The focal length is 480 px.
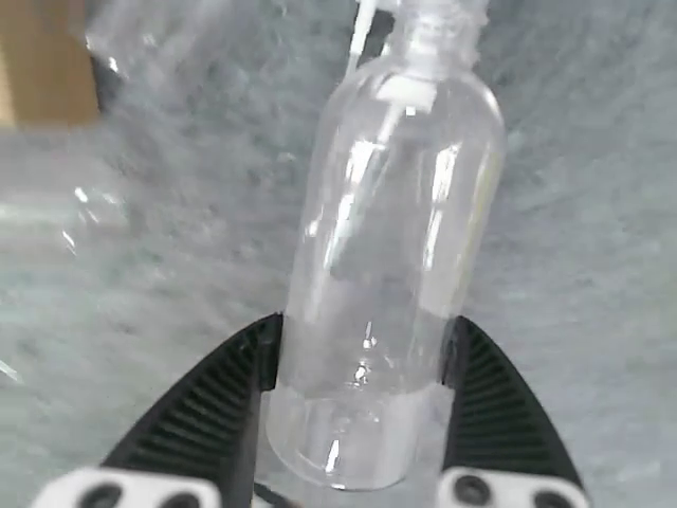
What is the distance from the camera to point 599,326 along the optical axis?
0.697 feet

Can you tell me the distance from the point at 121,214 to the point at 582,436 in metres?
0.232

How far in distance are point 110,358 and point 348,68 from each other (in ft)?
0.533

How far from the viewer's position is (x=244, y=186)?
19.3 centimetres

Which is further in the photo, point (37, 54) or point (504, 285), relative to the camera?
point (504, 285)

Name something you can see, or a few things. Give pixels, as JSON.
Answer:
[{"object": "held bottle", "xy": [386, 234]}]

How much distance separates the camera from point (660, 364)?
21.8cm

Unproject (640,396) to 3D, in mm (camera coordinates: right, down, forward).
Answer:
(136, 66, 223)

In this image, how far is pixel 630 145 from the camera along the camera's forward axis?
18.9 centimetres

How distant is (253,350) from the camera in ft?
0.383

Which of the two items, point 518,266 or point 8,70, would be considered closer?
point 8,70

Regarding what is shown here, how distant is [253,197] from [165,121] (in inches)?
1.72

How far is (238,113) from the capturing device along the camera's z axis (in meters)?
0.185

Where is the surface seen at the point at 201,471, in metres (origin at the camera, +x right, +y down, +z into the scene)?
(-0.025, 0.037, 0.082)

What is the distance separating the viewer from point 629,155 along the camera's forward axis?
0.190 metres

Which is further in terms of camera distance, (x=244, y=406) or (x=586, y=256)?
(x=586, y=256)

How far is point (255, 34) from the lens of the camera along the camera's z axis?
17.6cm

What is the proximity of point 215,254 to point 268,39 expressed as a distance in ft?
0.286
